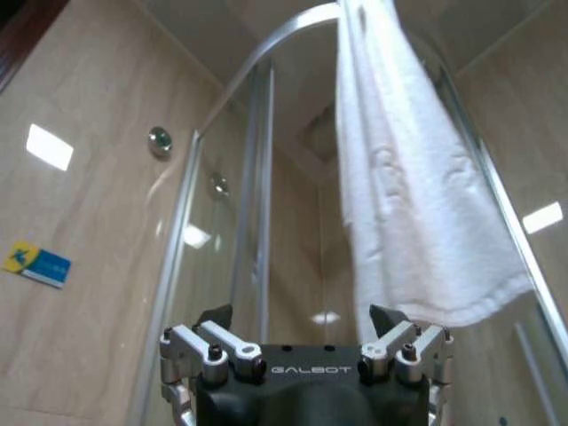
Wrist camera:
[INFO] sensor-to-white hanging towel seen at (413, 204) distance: 45.8 cm.
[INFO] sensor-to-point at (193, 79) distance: 138.1 cm.
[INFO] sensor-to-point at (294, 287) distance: 148.7 cm.
